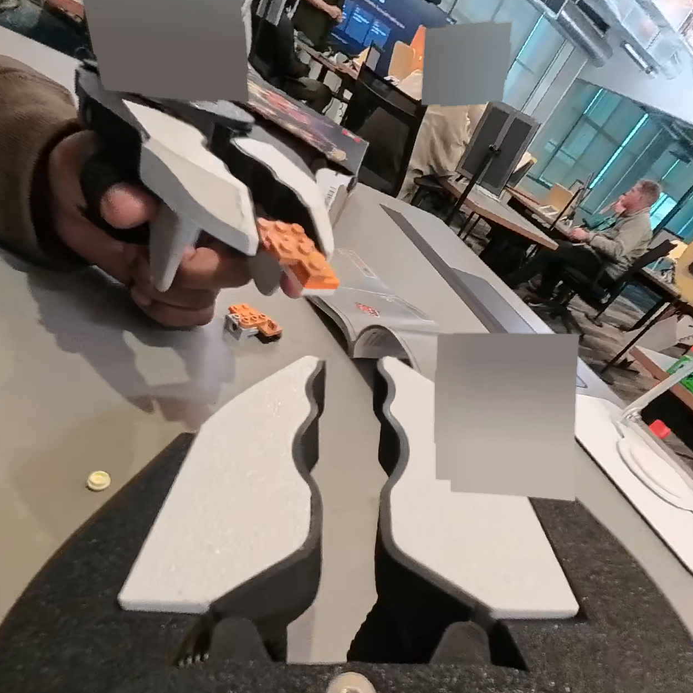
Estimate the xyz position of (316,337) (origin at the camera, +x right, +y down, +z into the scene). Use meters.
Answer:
(-0.024, -0.004, 0.353)

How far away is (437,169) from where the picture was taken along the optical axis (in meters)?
2.483

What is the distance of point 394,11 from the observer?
5259 mm

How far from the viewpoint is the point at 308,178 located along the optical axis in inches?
8.41

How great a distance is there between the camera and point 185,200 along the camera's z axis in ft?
0.526

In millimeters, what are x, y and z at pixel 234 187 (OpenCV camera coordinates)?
(-38, -53, 160)

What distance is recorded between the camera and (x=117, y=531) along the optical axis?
71mm

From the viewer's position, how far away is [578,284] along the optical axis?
12.793ft

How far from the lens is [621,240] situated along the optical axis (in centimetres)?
361.4

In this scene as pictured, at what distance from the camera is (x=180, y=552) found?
0.067m

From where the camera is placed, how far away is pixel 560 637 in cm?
5.7

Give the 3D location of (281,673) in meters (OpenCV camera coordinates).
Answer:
(-0.008, 0.039, 0.049)
